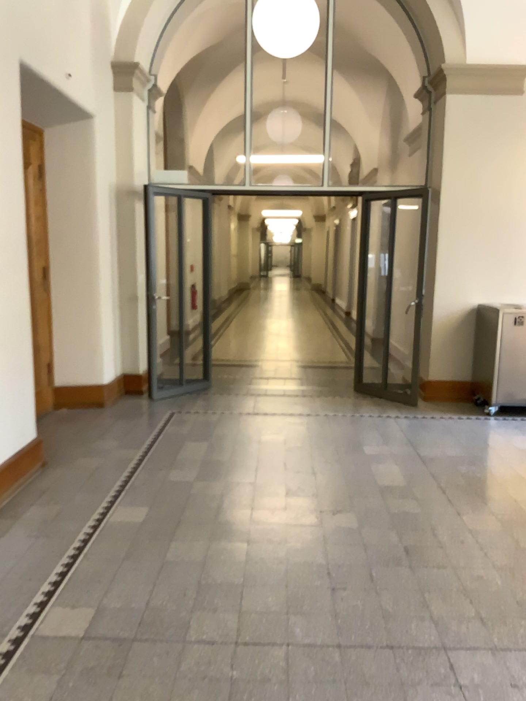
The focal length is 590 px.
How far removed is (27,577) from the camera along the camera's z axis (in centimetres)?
269

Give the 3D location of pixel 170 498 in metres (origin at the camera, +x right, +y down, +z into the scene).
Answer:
(-0.56, 0.95, 3.60)

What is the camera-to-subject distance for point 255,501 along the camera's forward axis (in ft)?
11.7

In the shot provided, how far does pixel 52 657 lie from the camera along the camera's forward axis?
2.18 metres

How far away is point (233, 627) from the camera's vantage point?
2369 mm

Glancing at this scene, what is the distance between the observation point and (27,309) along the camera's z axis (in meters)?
3.88

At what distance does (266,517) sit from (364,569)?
726 millimetres

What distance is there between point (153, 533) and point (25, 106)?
10.3ft

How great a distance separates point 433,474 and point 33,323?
3206 millimetres

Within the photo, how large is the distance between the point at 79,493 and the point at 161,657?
1657 mm

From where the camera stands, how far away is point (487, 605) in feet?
8.31

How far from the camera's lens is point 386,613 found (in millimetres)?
2455

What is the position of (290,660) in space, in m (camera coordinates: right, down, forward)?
(0.11, 1.17, 2.18)

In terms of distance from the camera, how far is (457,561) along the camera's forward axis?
2887 millimetres

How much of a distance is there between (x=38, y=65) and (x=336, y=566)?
3.67 metres

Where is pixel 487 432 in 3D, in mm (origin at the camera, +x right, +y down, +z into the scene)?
(1862, 741, 4859)

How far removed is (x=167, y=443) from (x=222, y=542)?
5.40ft

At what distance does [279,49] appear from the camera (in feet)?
14.0
